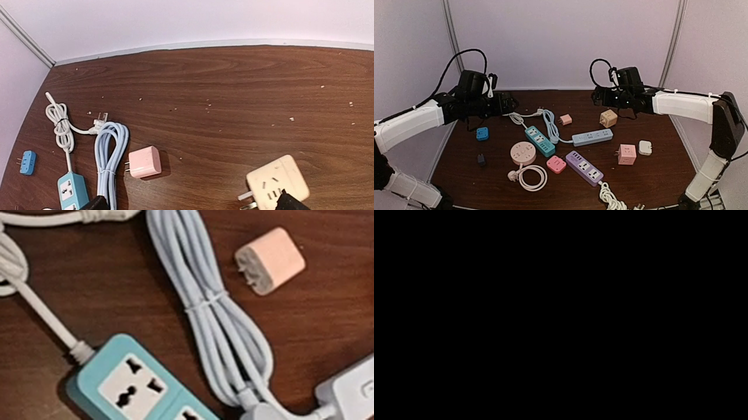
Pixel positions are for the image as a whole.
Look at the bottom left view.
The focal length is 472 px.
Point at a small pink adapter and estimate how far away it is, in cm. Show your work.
Pixel: (270, 259)
Endpoints: (244, 277), (295, 246)
Apparent size = sqrt((295 - 244)^2 + (277 - 246)^2) = 60 px
Real size: about 5.1 cm
Depth = focal length * real size / apparent size = 472 * 5.1 / 60 = 40.1 cm
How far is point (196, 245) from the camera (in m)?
0.363
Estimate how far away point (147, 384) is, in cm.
28.7
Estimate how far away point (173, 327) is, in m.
0.344
